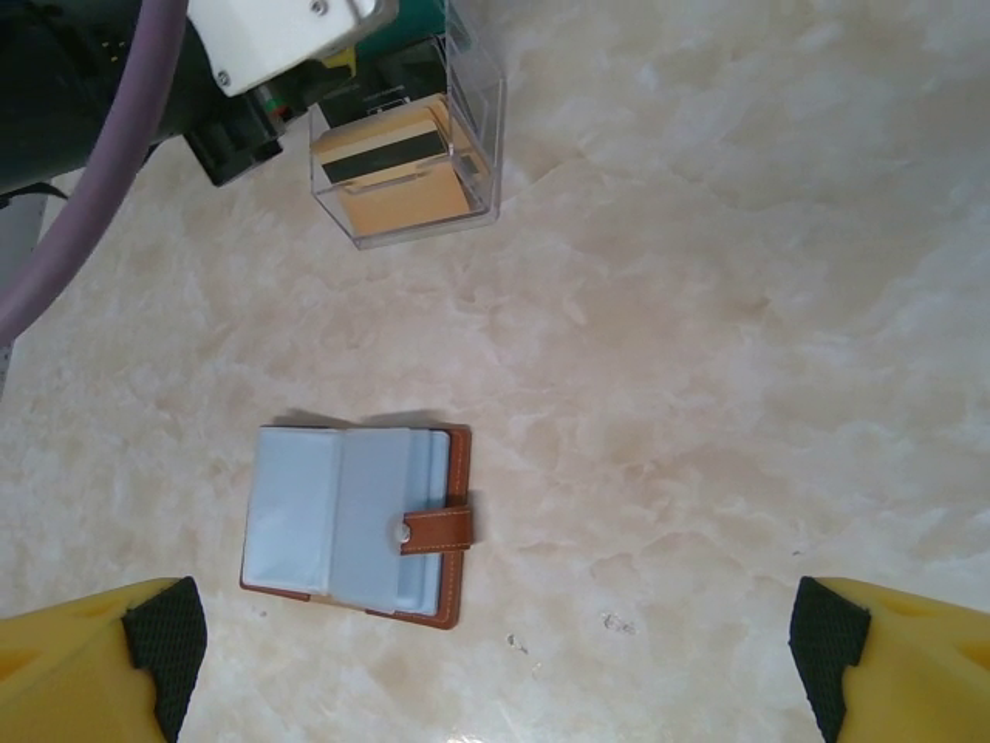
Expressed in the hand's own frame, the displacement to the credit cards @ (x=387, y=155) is 5.8 cm to the left, 3.7 cm up and 28.4 cm forward.
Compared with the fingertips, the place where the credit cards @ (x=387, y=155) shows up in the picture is higher.
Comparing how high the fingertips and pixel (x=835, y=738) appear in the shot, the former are higher.
